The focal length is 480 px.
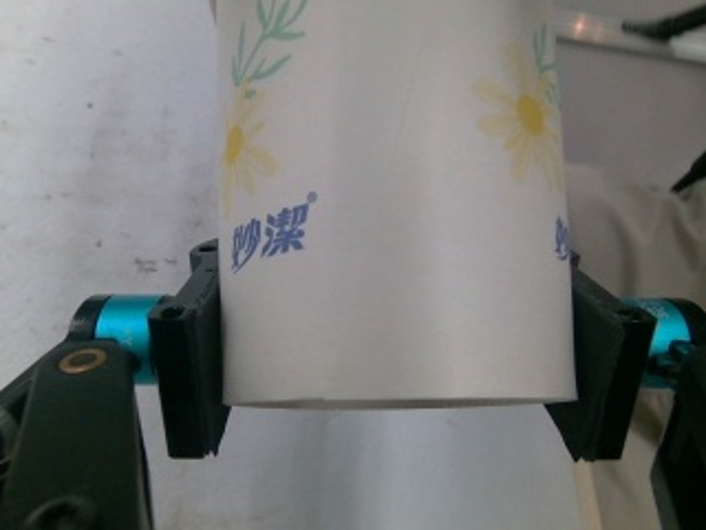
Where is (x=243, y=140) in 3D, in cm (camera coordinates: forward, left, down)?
(6.3, 1.5, -1.7)

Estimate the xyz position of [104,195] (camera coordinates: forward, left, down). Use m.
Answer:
(0.193, 0.102, -0.029)

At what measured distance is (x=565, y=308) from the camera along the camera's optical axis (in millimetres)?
64

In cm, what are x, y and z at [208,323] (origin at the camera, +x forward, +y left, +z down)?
(6.8, 2.1, 0.8)

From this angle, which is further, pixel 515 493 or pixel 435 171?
pixel 515 493

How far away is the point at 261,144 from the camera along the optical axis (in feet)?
0.200

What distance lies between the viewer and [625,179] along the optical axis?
40.6 centimetres

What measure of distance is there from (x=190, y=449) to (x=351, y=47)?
0.061m

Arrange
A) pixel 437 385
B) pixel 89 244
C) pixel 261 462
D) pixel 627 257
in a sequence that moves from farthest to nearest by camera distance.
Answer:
1. pixel 627 257
2. pixel 89 244
3. pixel 261 462
4. pixel 437 385

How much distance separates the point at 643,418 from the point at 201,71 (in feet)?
1.156

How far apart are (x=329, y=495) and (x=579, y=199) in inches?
12.63

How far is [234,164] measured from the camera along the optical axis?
0.064 metres

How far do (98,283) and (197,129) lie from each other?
0.264ft

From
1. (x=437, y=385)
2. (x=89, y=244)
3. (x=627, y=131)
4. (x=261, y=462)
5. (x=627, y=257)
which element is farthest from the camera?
(x=627, y=131)

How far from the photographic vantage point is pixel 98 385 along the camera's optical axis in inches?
2.33

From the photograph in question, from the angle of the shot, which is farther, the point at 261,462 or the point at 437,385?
the point at 261,462

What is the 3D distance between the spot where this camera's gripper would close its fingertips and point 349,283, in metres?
0.060

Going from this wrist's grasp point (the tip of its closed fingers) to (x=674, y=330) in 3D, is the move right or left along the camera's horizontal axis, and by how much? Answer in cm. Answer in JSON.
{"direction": "right", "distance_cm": 4.2}

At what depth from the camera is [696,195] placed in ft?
1.339

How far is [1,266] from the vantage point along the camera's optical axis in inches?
6.92

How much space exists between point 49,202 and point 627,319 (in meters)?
0.204

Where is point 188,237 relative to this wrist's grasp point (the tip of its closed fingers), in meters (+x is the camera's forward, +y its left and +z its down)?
(0.077, 0.072, -0.019)

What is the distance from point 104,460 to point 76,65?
227 mm

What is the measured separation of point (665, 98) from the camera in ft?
3.758

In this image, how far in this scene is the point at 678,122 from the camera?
1118mm

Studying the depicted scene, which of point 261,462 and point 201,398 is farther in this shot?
point 261,462

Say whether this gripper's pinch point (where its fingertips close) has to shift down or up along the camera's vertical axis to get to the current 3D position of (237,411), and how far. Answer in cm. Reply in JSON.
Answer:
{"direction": "down", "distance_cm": 4.5}
